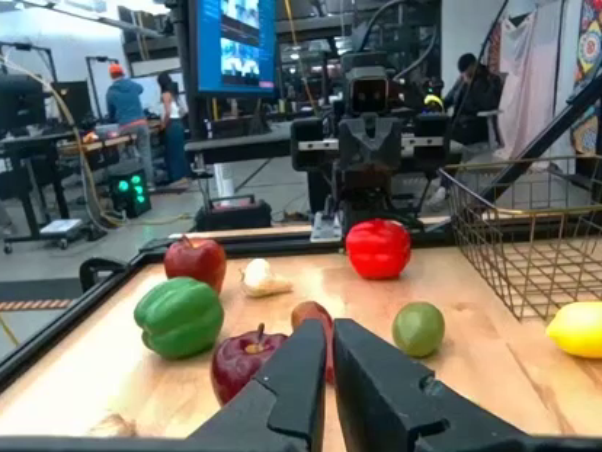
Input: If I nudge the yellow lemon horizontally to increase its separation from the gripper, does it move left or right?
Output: right
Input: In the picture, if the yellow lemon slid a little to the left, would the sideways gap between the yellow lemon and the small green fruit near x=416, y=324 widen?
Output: no
